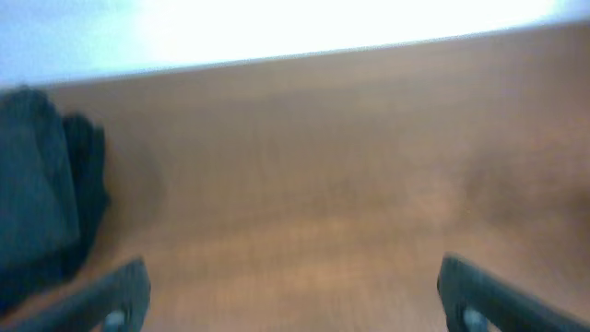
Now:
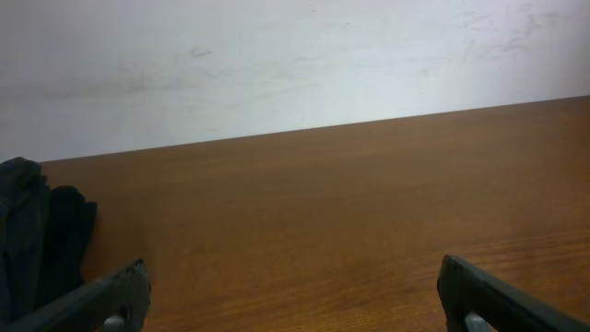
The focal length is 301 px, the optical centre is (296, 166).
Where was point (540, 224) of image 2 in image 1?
[499, 150]
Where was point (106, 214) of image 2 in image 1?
[113, 138]
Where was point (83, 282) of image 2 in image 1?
[108, 197]
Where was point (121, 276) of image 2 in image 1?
on the gripper
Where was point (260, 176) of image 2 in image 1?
[254, 103]
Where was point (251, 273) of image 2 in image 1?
[249, 189]
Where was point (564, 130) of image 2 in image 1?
[548, 60]
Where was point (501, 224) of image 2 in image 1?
[466, 150]
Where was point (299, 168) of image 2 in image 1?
[291, 95]
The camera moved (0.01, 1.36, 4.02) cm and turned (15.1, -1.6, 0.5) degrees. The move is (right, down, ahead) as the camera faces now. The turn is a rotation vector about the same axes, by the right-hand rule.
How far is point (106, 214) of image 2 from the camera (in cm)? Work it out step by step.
Match in image 1: (113, 138)
Lens distortion: small
Without the rotation = (113, 138) rotated by (-15.1, 1.6, -0.5) degrees = (123, 219)
Parallax in x = 123 - 106 = 17 px
Pixels from centre = 123 - 296 = -173 px
Depth = (focal length * move right - pixels from centre * move ahead) / parallax = (301 * 0.01 - (-173) * 4.02) / 17 = (3.01 - (-695.46)) / 17 = 698.47 / 17 = 41.1 cm
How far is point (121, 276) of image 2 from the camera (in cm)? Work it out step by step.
Match in image 1: it moves with the camera, so can't triangulate
Depth ≈ 8.1 cm
